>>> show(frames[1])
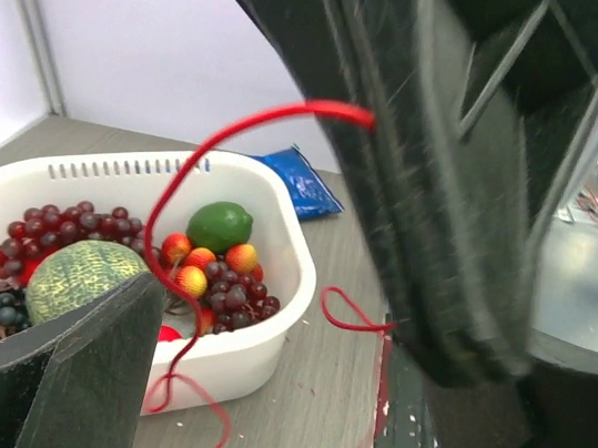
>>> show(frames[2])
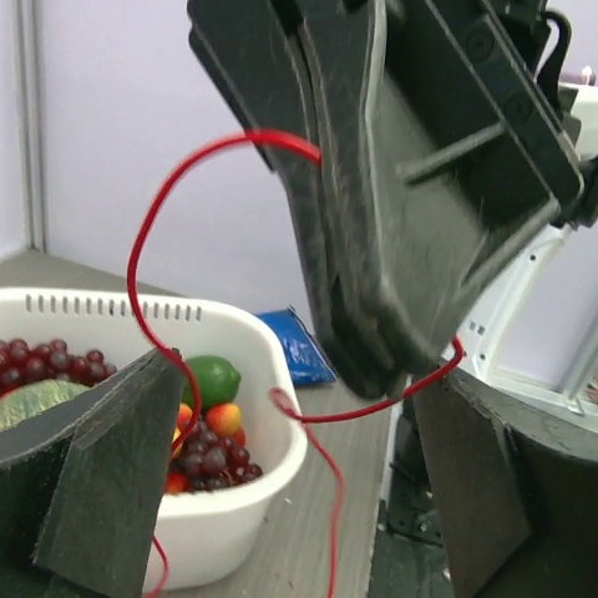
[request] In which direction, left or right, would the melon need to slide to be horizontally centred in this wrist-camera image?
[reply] Right
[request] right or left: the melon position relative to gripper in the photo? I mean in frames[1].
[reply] Left
